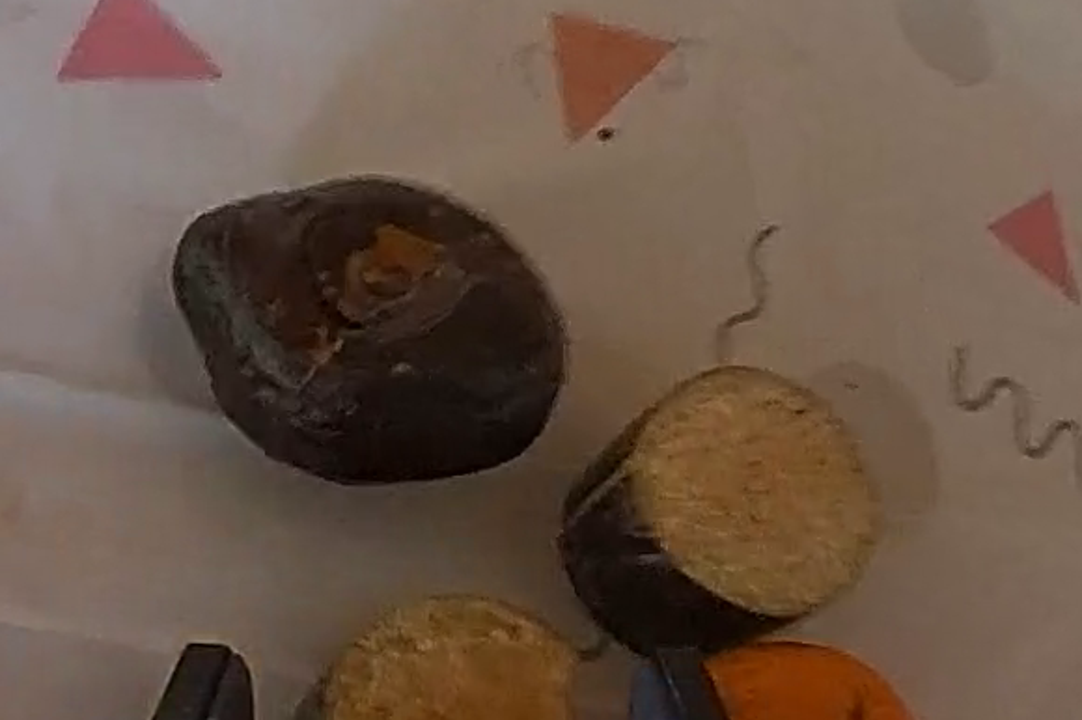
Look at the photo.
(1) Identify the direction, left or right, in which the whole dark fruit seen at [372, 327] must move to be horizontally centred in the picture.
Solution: right
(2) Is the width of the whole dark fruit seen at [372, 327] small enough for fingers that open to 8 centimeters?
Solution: yes
